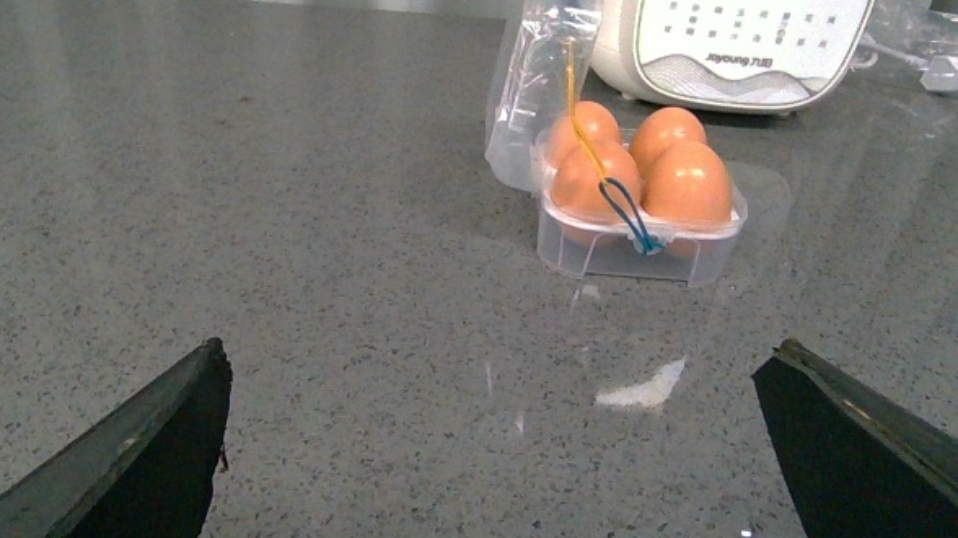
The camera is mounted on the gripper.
- What is the distance between the camera and the egg at (x=670, y=126)? In centimeters, please. Say it as you would aloud.
- thirty-four centimetres
- I'm aiming for the egg at (x=670, y=126): left or right from here?
- right
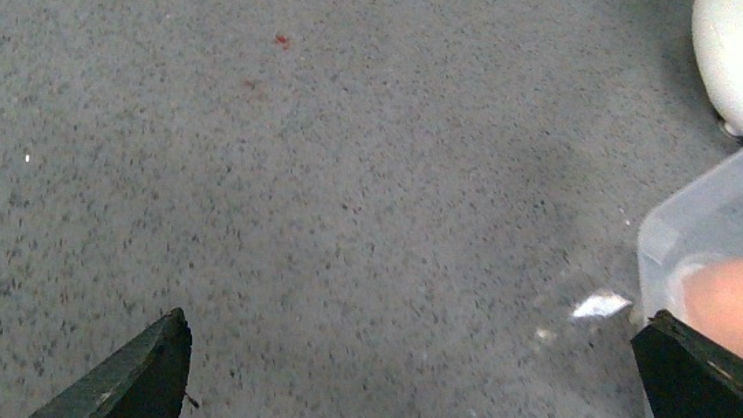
- What is the distance between the camera and the egg at (x=742, y=303)? In centimeters, please. Say it as you would aloud.
- twenty-one centimetres
- I'm aiming for the egg at (x=742, y=303): left or right from here?
- right
